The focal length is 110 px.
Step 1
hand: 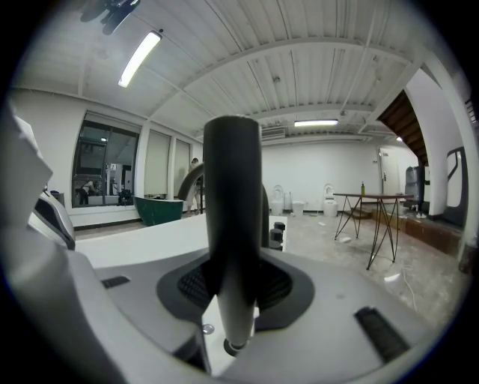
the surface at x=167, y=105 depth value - 2.07 meters
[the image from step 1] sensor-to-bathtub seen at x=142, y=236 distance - 0.49 meters
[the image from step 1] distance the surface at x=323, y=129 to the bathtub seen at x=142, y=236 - 5.07 meters
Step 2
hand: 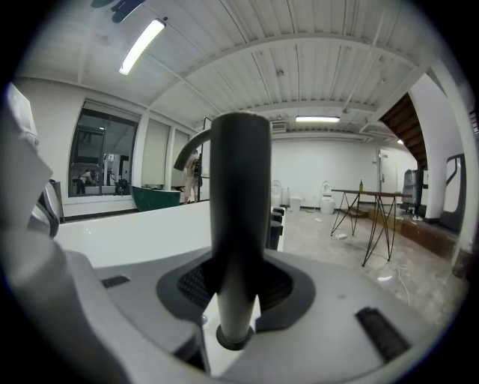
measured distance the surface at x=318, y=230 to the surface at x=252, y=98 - 3.38 meters
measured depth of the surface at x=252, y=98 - 2.43 meters
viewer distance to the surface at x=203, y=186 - 4.71 meters
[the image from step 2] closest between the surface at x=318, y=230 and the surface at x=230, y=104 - the surface at x=318, y=230
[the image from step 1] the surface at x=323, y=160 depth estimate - 3.41 meters
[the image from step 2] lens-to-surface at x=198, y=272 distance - 0.06 meters
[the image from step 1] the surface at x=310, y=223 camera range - 2.46 meters
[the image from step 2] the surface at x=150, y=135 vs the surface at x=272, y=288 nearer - the surface at x=272, y=288
